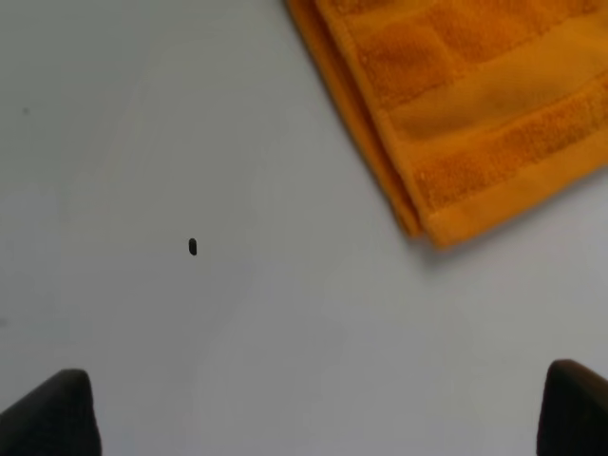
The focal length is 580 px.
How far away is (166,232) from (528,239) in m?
0.159

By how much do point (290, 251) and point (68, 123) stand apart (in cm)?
9.8

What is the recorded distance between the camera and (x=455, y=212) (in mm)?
241

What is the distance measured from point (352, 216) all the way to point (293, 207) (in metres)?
0.026

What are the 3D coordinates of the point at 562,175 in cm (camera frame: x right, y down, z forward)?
(10.8, -2.3, 24.7)

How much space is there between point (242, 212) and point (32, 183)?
79 millimetres

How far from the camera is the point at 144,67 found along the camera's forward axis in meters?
0.217

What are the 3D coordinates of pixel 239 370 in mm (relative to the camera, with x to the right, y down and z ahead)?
(-29, 61, 251)

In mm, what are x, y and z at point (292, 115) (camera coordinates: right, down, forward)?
(-6, -46, 231)

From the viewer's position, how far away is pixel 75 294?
0.230 meters

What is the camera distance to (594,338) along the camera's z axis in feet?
0.926

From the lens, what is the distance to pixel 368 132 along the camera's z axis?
23.5 centimetres

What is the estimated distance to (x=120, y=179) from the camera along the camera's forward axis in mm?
223

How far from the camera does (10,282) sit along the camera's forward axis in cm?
22.4

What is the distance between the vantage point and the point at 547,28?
0.236 metres

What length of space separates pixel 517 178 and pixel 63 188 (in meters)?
0.182

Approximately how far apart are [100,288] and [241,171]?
0.073 m

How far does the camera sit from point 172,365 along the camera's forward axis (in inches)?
9.60
